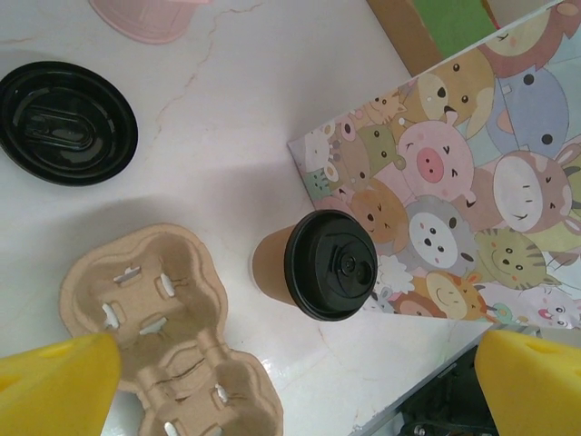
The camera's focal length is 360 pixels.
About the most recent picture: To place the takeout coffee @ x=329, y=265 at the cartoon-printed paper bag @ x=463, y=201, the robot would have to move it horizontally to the right in the image.
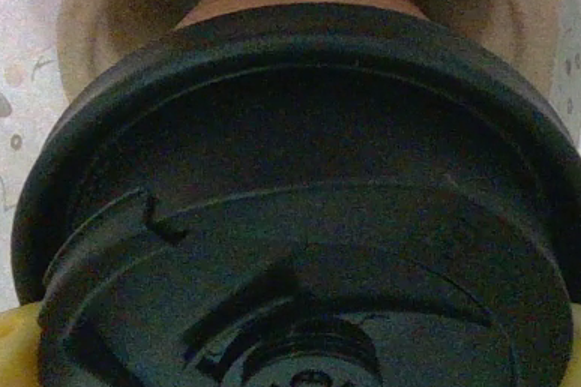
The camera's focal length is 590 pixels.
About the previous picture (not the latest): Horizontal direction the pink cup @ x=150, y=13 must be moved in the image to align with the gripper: right.
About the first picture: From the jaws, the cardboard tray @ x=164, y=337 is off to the left as seen in the photo.
